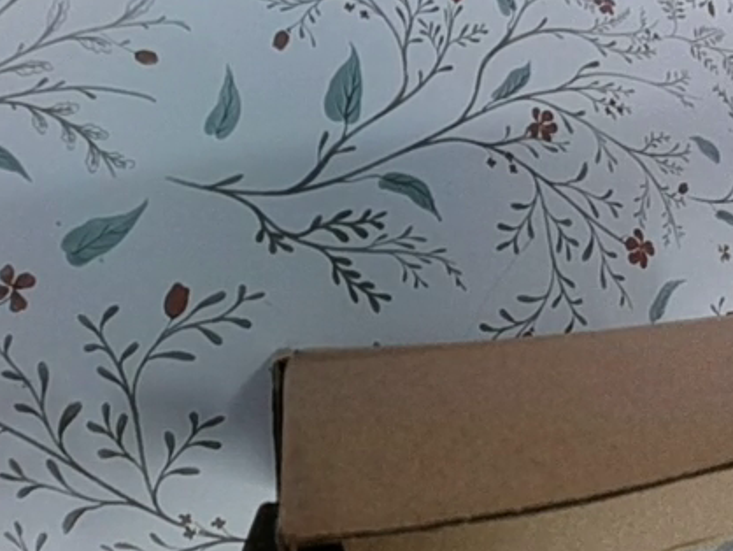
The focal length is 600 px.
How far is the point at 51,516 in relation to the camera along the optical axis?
166mm

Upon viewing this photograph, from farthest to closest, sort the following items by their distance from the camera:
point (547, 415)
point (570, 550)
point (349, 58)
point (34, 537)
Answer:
point (349, 58) > point (34, 537) > point (547, 415) > point (570, 550)

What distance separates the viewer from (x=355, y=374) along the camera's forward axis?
16.8cm

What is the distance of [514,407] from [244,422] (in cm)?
9.4

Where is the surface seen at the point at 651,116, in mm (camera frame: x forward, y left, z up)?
(269, -144, 75)

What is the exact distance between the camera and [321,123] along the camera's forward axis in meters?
0.21

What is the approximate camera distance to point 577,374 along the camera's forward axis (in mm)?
158

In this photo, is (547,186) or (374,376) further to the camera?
(547,186)

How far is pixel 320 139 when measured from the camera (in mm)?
207

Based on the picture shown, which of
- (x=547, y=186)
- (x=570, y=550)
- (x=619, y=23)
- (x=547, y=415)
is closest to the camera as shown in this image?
(x=570, y=550)

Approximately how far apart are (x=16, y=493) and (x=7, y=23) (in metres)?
0.16

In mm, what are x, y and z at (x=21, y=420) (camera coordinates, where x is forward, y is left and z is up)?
(165, 108, -49)

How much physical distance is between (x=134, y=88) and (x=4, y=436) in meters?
0.12

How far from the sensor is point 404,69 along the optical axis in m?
0.22

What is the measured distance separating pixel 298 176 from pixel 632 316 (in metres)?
0.16

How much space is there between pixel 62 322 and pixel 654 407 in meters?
0.17

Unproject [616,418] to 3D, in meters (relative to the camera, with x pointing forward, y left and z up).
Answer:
(0.127, -0.057, -0.033)

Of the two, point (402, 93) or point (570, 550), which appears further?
point (402, 93)

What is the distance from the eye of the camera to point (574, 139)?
0.814 ft

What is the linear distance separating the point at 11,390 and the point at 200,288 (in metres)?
0.07

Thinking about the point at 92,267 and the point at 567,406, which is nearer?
the point at 567,406

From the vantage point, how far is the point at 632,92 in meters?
0.27

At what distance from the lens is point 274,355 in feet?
0.64
